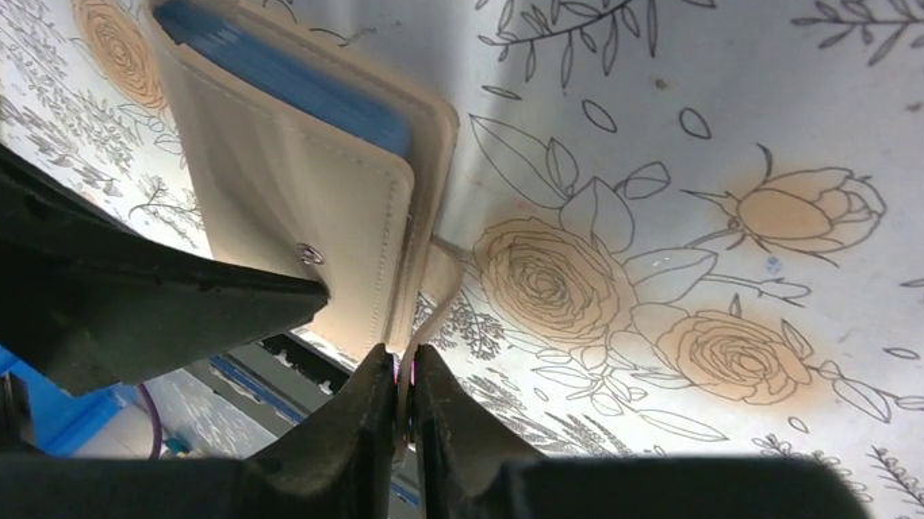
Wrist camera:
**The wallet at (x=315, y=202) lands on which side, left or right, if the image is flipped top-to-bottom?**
left

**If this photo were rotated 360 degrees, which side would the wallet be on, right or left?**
left

